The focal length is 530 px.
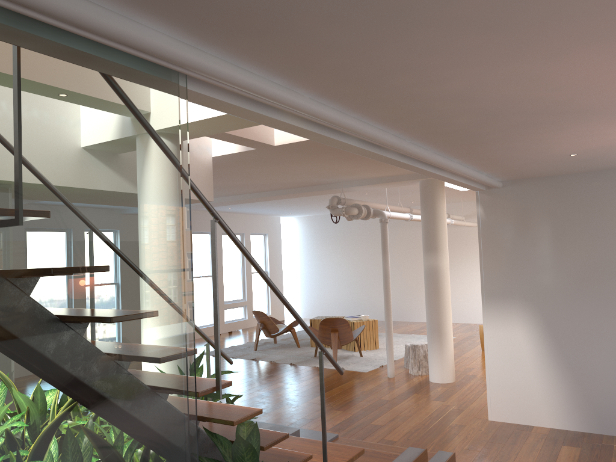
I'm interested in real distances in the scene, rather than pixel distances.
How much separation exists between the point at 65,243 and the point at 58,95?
0.37 metres

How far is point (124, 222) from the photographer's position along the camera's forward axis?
148 centimetres

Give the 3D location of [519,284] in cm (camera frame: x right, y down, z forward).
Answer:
(203, 52, 513)

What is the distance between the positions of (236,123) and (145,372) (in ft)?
7.46

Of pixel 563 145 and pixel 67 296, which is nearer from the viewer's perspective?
pixel 67 296

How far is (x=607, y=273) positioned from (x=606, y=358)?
752 millimetres

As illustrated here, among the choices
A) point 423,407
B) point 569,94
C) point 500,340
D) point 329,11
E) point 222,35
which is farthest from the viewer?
point 423,407

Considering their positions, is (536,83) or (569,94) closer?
(536,83)

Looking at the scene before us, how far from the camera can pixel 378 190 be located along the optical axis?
370 inches

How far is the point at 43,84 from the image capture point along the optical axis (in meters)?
1.30

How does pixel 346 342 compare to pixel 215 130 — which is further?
pixel 346 342

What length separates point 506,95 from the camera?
2314mm

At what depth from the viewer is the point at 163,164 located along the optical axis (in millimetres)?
1621

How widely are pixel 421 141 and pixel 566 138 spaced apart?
0.92m

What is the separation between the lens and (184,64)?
161 cm

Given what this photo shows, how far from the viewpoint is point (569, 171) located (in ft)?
15.5

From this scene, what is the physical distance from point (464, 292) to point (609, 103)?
33.7ft

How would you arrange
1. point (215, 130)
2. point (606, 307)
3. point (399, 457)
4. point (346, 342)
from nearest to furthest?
point (399, 457), point (215, 130), point (606, 307), point (346, 342)

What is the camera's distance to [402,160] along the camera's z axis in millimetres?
3454

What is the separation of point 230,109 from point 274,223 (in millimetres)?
12227

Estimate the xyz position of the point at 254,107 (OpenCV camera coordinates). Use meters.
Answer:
(-0.21, -0.49, 2.13)

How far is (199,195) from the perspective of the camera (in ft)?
6.80

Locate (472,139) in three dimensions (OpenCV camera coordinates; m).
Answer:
(0.99, -0.55, 3.22)
